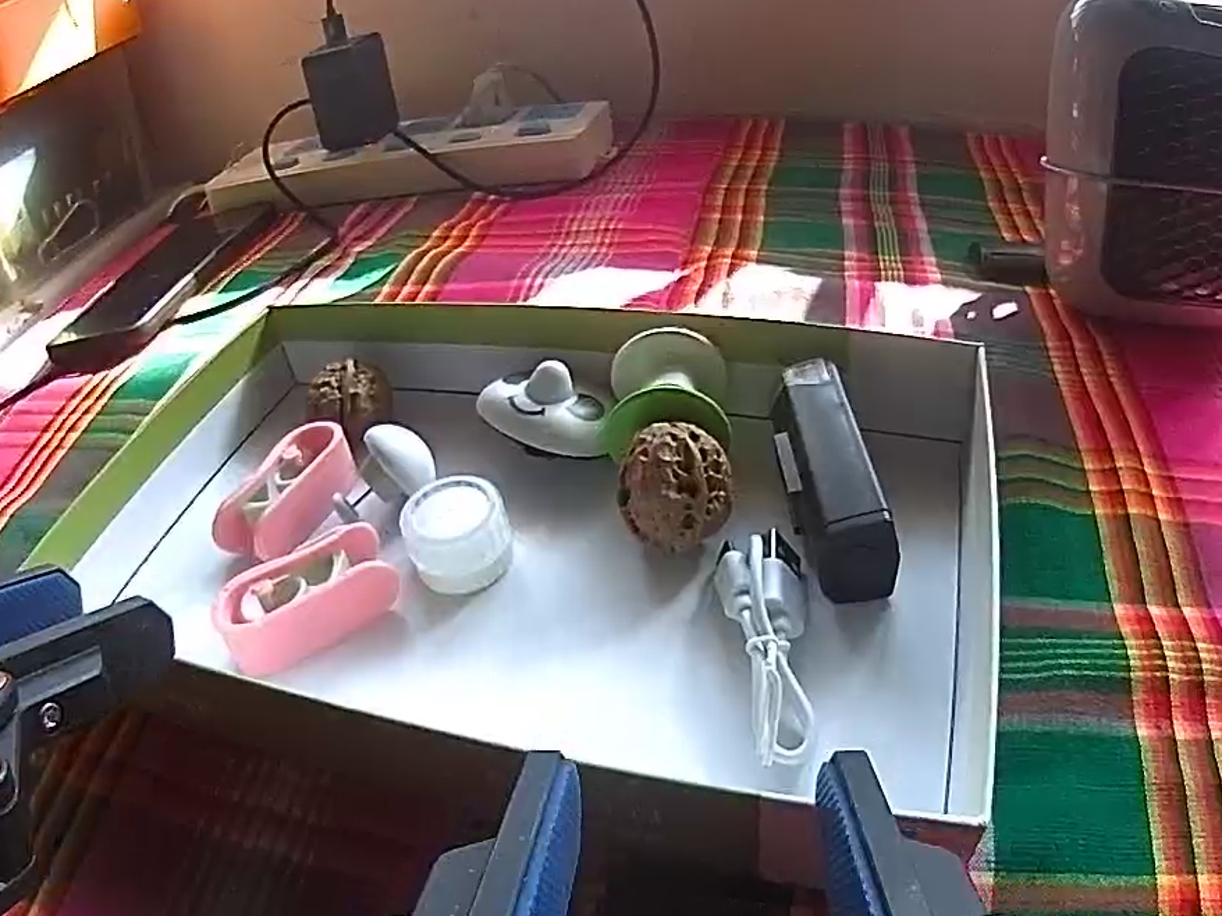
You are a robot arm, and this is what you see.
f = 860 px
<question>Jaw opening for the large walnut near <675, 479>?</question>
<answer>1.1 inches</answer>
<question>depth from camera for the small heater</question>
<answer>9.0 inches</answer>
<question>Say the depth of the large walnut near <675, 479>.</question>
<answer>8.1 inches</answer>
